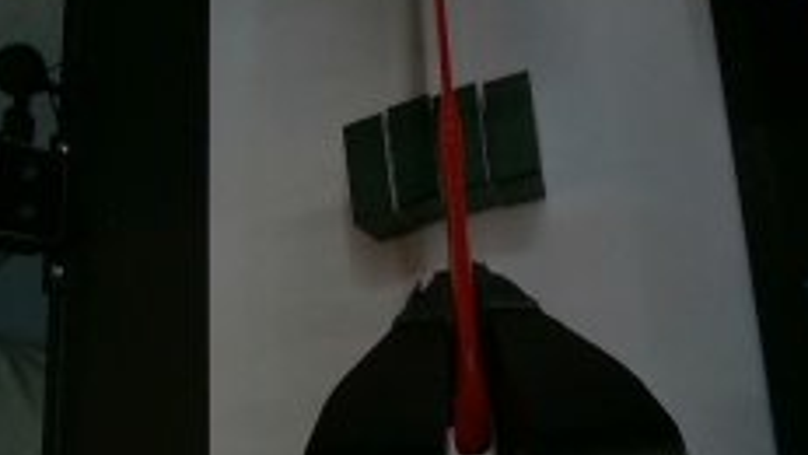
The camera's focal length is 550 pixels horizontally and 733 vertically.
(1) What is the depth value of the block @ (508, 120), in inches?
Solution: 9.1 in
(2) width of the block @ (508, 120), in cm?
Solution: 2.0 cm
